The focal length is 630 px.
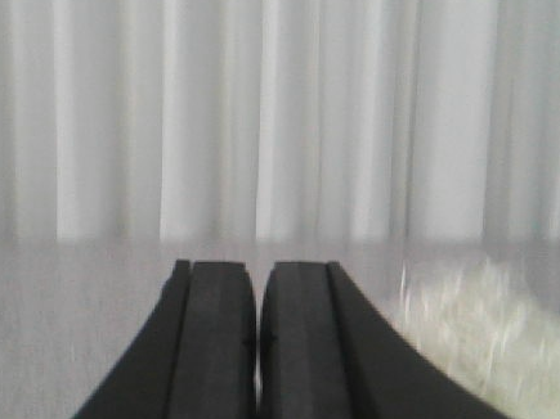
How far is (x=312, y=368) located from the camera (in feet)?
0.292

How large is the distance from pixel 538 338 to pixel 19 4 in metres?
0.680

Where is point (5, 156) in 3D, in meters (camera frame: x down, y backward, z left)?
(-0.069, -0.810, 0.356)

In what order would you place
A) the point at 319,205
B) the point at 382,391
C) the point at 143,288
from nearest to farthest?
the point at 382,391 < the point at 143,288 < the point at 319,205

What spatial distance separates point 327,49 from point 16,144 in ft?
1.381

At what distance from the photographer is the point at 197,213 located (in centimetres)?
83.5

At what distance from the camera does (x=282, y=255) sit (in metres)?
0.783

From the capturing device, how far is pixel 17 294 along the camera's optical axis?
62.7cm

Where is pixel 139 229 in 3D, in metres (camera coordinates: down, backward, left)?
(0.026, -0.840, 0.187)

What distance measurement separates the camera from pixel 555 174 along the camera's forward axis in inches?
33.63

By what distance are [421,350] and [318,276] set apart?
1.036 feet

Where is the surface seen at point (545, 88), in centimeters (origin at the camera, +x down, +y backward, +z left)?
(-16.0, -83.4, -34.8)

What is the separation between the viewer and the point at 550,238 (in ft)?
2.857

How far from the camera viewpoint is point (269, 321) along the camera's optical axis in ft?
0.331

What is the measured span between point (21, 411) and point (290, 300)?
0.381m

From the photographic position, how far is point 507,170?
85.9cm

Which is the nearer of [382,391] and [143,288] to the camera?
[382,391]

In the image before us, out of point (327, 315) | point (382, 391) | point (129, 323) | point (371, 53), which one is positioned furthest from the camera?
point (371, 53)

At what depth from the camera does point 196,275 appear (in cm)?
10.8

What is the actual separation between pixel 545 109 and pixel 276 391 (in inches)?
33.41

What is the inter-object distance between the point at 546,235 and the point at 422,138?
0.702 ft

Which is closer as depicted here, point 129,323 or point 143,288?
point 129,323
